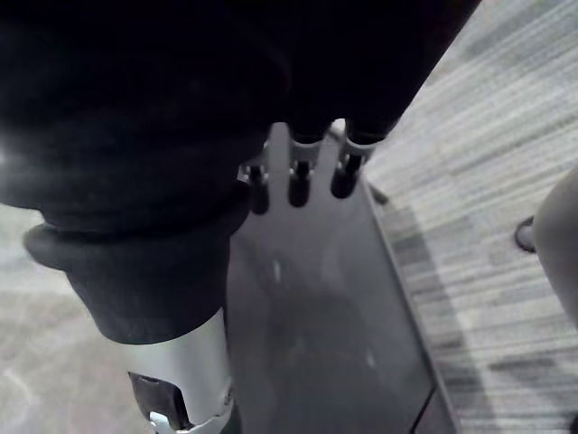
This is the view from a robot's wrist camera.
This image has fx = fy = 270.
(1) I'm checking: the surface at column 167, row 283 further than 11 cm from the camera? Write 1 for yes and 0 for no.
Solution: 0
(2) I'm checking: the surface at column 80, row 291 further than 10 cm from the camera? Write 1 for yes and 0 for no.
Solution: 0
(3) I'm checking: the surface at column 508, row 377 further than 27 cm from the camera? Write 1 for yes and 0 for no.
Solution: 1
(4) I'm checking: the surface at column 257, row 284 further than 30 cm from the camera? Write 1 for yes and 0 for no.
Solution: 0
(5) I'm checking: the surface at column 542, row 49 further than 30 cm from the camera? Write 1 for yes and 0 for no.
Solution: 1
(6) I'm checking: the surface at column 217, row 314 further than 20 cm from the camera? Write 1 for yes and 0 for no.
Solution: 0
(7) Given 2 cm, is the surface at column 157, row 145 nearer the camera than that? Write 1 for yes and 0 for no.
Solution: 0
